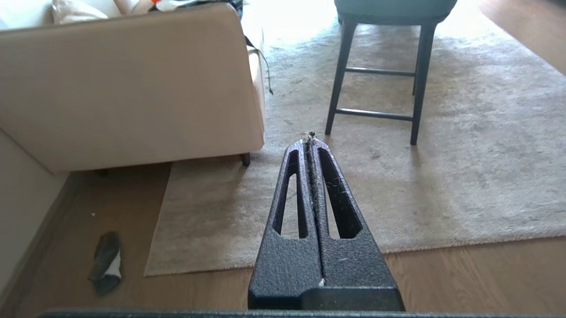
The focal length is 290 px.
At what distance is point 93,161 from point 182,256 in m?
0.502

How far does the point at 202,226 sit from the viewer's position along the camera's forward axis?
105.3cm

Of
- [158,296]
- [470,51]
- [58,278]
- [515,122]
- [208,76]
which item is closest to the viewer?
[208,76]

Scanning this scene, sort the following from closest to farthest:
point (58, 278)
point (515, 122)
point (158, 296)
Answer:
point (158, 296) < point (58, 278) < point (515, 122)

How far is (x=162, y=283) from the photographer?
0.937 meters

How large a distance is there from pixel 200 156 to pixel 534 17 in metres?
2.319

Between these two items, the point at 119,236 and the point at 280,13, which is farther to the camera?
the point at 280,13

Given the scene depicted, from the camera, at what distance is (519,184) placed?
3.442 ft

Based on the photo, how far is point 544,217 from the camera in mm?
959

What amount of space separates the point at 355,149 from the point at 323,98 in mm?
382

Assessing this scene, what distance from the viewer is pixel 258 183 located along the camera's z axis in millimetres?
1159

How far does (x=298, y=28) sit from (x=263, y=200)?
57.92 inches

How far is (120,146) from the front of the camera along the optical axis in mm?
1021

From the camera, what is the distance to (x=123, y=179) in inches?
49.27

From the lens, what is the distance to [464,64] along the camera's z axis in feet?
5.169

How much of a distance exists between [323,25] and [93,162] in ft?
5.628

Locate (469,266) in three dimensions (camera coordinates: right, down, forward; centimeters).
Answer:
(58.5, 32.4, 88.0)

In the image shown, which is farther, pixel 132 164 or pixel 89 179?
pixel 89 179

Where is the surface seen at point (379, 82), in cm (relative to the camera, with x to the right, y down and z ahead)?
(52.4, -43.6, 153.5)

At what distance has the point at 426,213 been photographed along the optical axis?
3.291ft

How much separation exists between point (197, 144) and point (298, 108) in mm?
608

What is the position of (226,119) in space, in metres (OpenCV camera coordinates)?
(-0.192, -0.148, 0.959)

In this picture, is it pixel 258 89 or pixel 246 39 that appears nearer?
pixel 258 89
